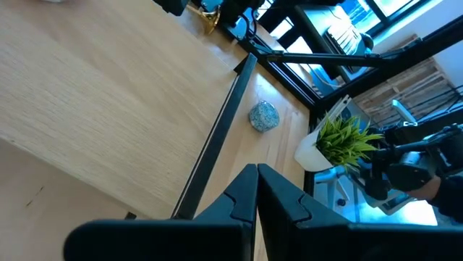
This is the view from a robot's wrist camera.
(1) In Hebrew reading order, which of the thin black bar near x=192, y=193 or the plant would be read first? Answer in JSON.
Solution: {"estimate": "the plant"}
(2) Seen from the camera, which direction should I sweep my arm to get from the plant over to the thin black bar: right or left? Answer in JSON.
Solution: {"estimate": "left"}
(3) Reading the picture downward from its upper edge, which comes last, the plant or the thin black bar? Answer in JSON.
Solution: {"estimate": "the thin black bar"}
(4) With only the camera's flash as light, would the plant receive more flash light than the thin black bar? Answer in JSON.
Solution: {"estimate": "no"}
